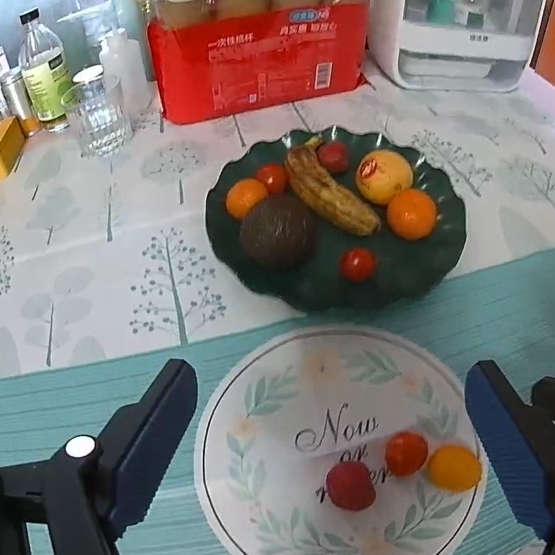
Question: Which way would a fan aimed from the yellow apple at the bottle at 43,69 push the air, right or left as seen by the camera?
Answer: Left

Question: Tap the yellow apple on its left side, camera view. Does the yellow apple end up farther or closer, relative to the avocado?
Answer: Farther

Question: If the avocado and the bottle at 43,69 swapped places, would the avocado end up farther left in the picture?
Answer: Yes

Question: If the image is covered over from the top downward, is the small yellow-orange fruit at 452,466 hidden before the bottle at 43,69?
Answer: No

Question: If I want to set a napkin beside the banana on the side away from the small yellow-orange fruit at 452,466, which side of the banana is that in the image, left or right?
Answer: Left

